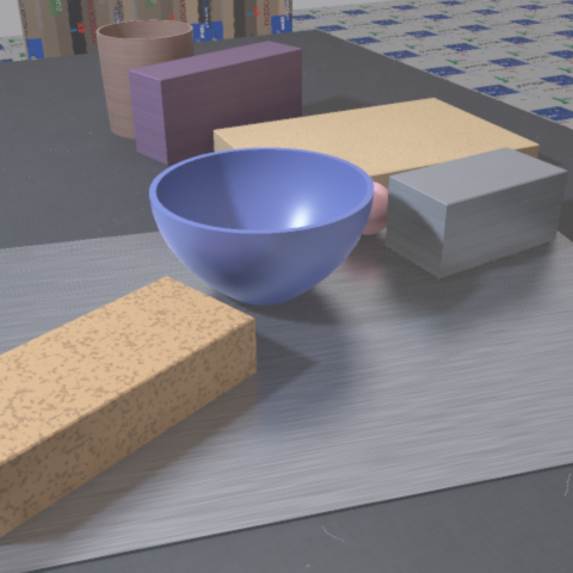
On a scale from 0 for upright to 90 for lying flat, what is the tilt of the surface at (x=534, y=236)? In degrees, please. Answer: 0
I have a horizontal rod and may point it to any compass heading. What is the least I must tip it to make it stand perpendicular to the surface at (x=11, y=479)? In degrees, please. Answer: 0
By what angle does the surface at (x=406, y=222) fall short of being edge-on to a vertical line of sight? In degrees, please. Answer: 0
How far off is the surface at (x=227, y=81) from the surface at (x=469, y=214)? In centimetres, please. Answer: 29.5
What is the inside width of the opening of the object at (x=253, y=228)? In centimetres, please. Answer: 12.1
